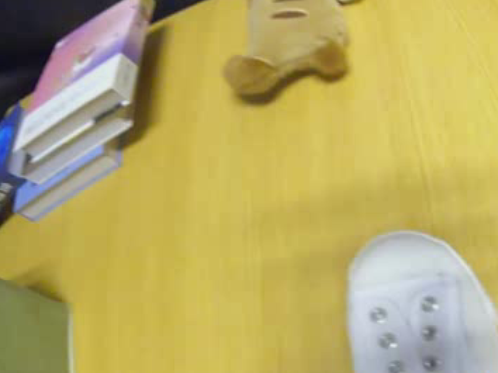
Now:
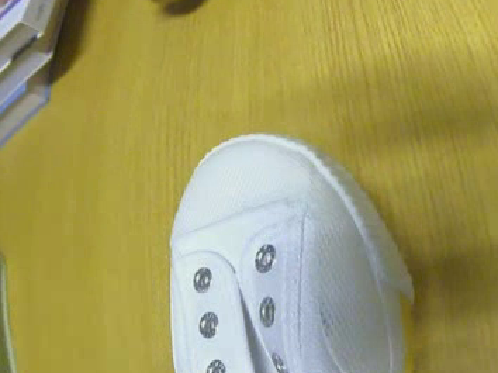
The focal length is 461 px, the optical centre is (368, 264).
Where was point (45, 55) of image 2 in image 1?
[125, 123]
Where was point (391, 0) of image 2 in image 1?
[443, 117]
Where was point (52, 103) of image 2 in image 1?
[124, 167]
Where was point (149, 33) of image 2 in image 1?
[227, 118]
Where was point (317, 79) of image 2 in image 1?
[385, 181]
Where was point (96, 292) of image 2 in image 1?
[177, 341]
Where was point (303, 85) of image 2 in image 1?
[373, 184]
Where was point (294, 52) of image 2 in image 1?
[365, 156]
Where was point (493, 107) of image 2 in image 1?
out of view
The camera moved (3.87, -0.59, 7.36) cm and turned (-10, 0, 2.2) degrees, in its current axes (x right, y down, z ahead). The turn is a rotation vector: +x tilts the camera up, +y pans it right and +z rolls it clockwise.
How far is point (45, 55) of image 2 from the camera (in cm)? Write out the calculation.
Match in image 1: (125, 123)
Lens distortion: too large to triangulate
Depth by eye ≈ 31.8 cm
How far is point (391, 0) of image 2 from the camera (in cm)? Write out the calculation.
Match in image 1: (443, 117)
Lens distortion: too large to triangulate
Depth by eye ≈ 24.1 cm
